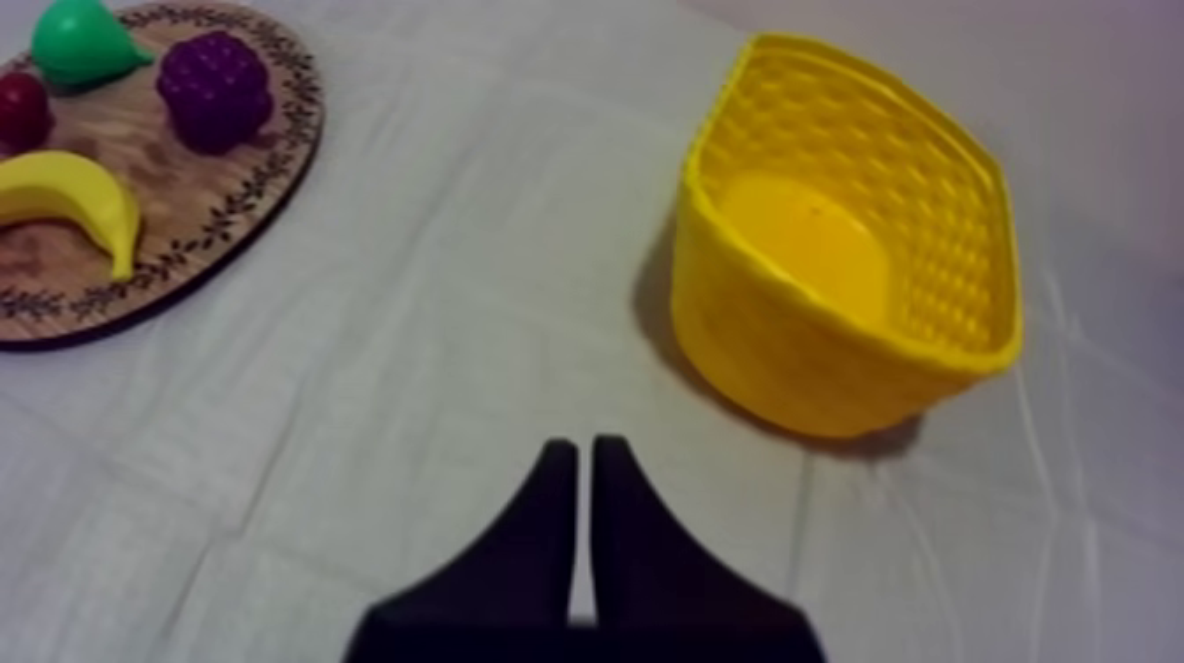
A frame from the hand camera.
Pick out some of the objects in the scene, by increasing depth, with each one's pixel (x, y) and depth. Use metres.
1. round wooden board: [57, 290]; 0.260 m
2. yellow toy banana: [78, 189]; 0.266 m
3. purple toy grapes: [214, 87]; 0.307 m
4. green toy pear: [76, 43]; 0.310 m
5. yellow plastic basket: [846, 256]; 0.418 m

